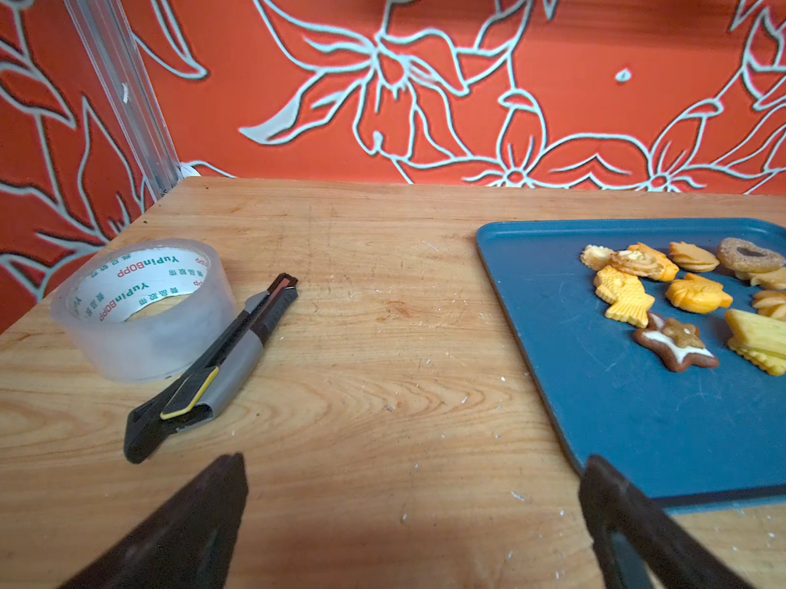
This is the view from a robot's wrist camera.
### To push the tape roll seen at (138,350) toward the cookie seen at (671,338), should I put my hand on the right or left side of the tape roll seen at (138,350), as seen from the camera?
Left

### When swapping the tape roll seen at (138,350) and the cookie seen at (671,338), which object travels toward the right of the frame: the cookie seen at (671,338) or the tape roll seen at (138,350)?
The tape roll

